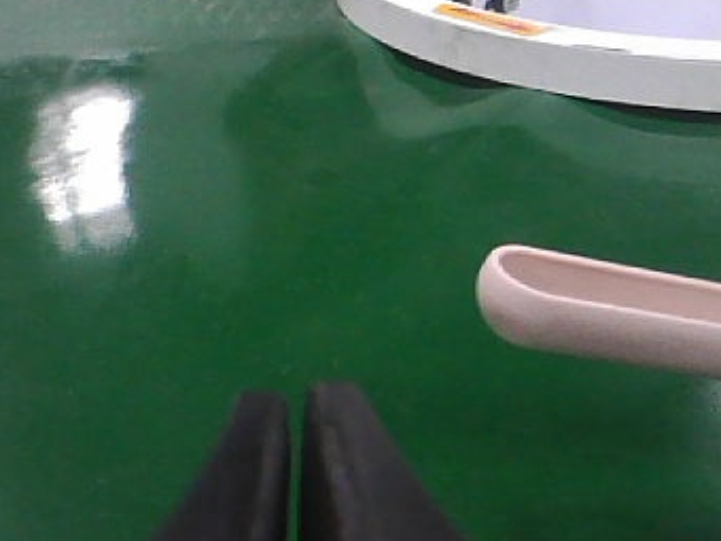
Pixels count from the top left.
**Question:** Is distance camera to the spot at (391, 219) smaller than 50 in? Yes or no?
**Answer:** yes

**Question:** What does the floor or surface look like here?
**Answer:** It is a smooth, glossy green surface that reflects the light.

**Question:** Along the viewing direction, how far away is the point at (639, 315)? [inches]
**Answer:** around 10.9 in

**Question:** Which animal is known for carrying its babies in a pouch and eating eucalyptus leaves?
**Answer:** The koala carries its young in a pouch and eats mostly eucalyptus leaves.

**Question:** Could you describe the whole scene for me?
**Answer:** A shiny green surface fills most of the view, with a bright reflection on the left. A pale pink, elongated object with a rounded end and a hollow comes in from the right, and a white curved edge with an orange label is at the top. Two blurry dark gripper fingers point in from the bottom.

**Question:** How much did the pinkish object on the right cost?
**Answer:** Can't tell from the photo.

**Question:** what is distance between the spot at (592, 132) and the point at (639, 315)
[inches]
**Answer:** around 13.6 in

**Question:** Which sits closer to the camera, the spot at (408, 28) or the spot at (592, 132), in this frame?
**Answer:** the spot at (592, 132)

